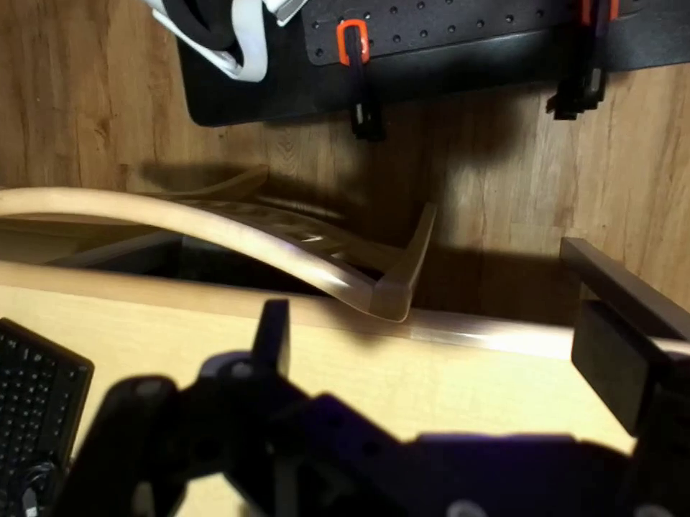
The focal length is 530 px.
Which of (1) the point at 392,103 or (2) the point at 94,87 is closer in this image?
(1) the point at 392,103

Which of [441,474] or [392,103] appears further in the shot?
[392,103]

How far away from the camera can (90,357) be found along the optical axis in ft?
2.025

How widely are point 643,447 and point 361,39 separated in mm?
473

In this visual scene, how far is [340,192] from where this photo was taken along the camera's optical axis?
1300 mm

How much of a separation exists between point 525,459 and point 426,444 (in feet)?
0.056

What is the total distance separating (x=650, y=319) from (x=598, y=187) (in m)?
0.653

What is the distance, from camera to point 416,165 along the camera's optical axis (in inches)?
49.02

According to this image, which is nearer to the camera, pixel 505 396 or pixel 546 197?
pixel 505 396

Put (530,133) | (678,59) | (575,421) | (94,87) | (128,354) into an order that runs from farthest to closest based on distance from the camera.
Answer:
(94,87), (530,133), (128,354), (575,421), (678,59)

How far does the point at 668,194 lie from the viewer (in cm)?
114.9

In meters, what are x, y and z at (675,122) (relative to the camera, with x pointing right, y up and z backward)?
(0.688, 0.284, -1.118)

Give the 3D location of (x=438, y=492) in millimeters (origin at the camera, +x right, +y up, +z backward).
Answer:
(13, -32, -73)

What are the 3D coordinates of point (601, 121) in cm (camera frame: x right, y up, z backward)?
(54.9, 29.4, -114.7)

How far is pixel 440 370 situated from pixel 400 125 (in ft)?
2.620

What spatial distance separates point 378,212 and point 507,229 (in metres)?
0.305

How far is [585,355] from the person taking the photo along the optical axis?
0.154 meters

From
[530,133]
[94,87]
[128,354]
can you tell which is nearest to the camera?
[128,354]

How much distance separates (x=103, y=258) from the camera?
26.30 inches

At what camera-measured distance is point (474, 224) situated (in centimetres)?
124.8

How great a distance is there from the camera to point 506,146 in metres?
1.196

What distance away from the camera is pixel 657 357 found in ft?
0.419

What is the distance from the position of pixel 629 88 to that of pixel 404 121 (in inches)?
18.59
